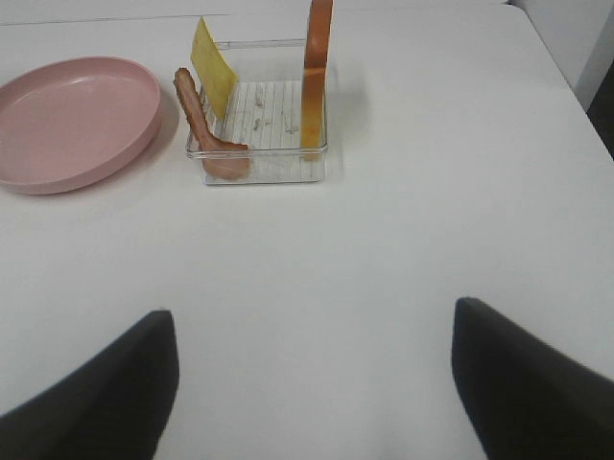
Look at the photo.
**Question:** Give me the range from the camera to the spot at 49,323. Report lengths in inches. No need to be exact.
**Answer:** Around 15 inches

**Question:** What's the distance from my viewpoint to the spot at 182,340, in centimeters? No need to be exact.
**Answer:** Around 38 centimeters

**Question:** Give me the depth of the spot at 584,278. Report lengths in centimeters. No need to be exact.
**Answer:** Around 39 centimeters

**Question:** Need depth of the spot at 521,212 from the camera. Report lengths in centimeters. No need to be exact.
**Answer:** Around 44 centimeters

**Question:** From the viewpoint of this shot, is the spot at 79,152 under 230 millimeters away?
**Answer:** Nope

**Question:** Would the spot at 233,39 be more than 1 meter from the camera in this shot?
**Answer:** Nope

